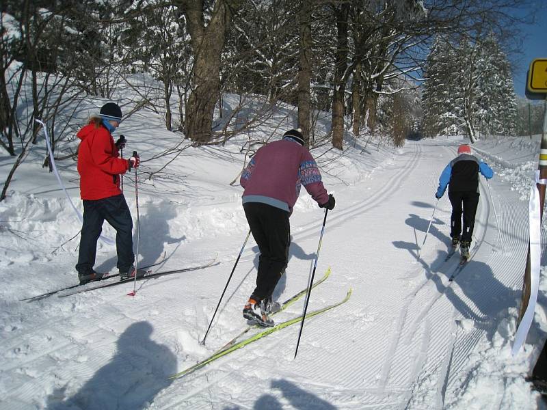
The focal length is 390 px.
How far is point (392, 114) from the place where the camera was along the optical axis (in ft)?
107

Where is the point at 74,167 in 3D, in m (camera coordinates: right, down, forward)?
(-3.83, -0.73, 7.48)

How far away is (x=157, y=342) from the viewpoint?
3438mm

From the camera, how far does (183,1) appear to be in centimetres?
1030

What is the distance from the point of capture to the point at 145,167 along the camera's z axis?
840 cm

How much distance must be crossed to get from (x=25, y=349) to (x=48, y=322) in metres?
0.48

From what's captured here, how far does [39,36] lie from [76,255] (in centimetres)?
363

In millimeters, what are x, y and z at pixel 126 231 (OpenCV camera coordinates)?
(-1760, 324, 4648)

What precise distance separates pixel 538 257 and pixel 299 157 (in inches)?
83.7

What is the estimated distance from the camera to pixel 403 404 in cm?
277

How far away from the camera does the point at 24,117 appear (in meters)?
8.58

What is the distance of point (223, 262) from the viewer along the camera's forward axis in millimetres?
5637

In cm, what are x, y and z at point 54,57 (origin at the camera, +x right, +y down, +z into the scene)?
(-401, -271, 709)

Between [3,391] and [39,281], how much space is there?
6.55ft

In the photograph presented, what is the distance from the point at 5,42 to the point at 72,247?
3684 mm

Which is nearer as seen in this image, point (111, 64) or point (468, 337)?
point (468, 337)

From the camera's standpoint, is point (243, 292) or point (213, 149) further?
point (213, 149)

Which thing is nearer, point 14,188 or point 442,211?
point 14,188

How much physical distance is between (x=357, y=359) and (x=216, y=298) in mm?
1755

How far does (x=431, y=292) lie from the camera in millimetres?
4664

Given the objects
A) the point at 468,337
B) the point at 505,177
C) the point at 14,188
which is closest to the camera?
the point at 468,337

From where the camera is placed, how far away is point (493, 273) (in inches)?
207

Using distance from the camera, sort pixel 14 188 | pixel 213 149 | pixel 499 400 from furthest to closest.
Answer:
1. pixel 213 149
2. pixel 14 188
3. pixel 499 400
